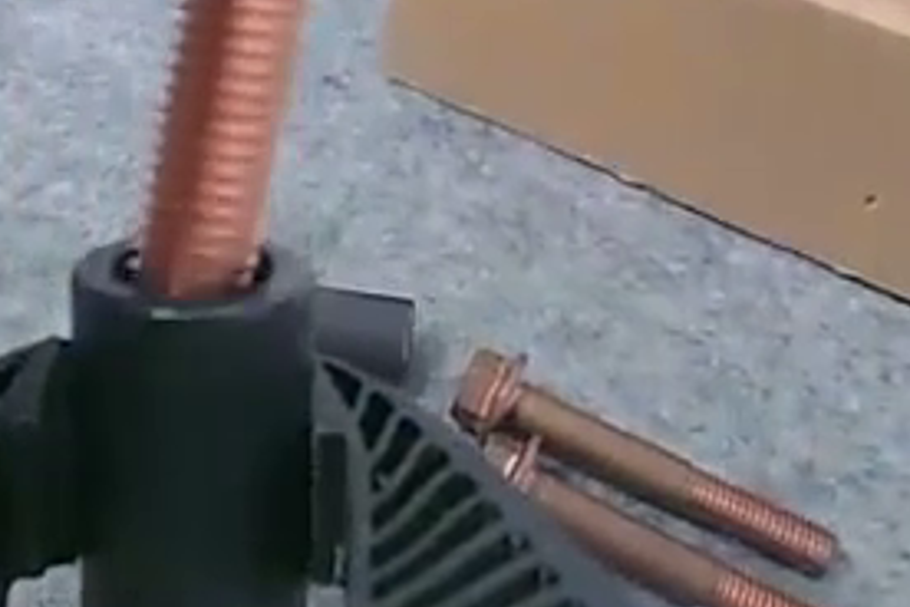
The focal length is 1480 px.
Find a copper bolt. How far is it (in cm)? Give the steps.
Location: (496, 397)
Edge pixels: (462, 380), (835, 539)
Size in the image = sqrt((835 - 462)^2 + (539 - 380)^2) = 405 px
True size: about 7.4 cm
Distance = focal length * true size / size in the image = 1480 * 7.4 / 405 = 27.0 cm
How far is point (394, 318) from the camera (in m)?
0.30
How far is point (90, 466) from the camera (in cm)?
11.9
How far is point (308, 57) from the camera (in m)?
0.38
